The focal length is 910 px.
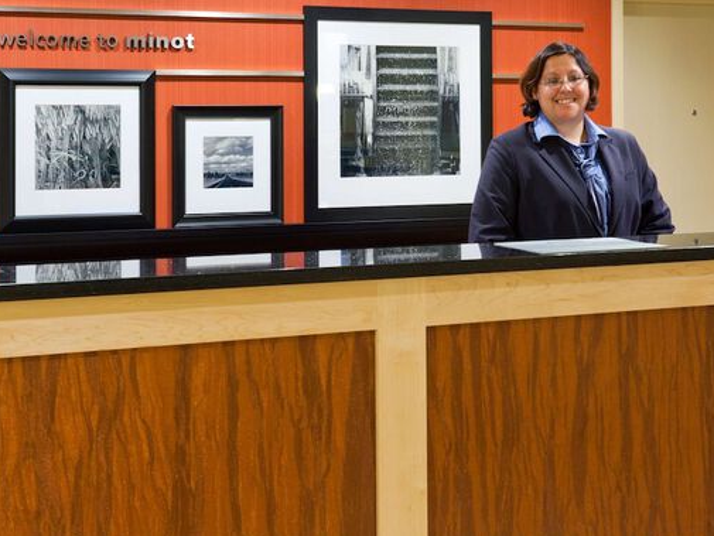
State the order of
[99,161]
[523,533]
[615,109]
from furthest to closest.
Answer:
[615,109] → [99,161] → [523,533]

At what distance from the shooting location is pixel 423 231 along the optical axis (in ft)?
11.2

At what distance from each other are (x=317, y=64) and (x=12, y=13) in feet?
3.47

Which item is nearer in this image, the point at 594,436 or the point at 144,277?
the point at 144,277

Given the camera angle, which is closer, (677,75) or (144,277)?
(144,277)

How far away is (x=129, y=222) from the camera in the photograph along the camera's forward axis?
3062mm

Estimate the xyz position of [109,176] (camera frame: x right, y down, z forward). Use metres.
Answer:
(-0.84, -0.31, 3.04)

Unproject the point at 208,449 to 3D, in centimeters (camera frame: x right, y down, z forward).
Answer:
(-22, 27, 134)

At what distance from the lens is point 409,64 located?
11.1ft

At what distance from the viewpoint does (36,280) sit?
4.10ft

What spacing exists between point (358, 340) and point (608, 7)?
2.74 meters

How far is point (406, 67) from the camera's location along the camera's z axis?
3.38m

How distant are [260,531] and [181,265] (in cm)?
43

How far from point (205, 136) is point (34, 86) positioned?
0.59 meters

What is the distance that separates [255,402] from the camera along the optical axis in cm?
136

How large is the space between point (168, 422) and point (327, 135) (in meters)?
2.11

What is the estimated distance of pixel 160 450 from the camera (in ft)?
4.31

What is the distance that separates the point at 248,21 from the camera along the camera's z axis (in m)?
3.21

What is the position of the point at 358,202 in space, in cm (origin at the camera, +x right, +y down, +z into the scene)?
(0, -24, 334)

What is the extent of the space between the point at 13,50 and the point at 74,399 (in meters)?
2.06

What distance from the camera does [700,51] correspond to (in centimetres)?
397

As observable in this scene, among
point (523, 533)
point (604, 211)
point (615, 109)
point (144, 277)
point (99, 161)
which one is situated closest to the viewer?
point (144, 277)

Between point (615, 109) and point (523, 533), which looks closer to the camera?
point (523, 533)
